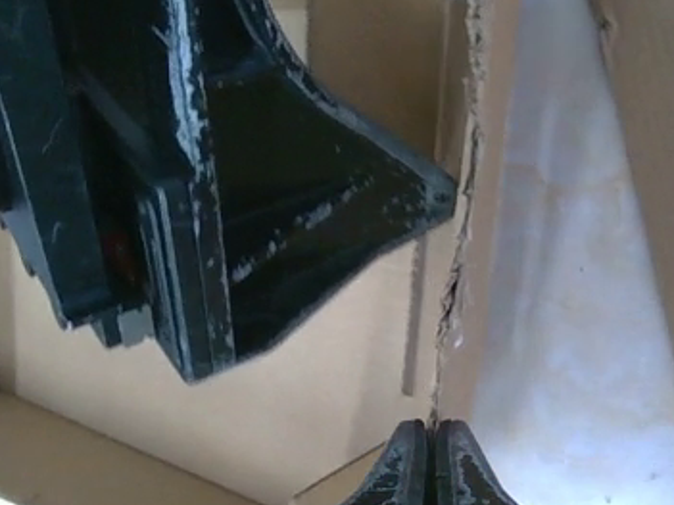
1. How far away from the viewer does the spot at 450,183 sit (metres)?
0.207 metres
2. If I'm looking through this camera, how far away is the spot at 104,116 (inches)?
6.1 inches
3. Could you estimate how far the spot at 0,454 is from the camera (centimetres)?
35.3 centimetres
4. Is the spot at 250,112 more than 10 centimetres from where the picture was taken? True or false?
True
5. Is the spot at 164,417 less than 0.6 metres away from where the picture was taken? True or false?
True
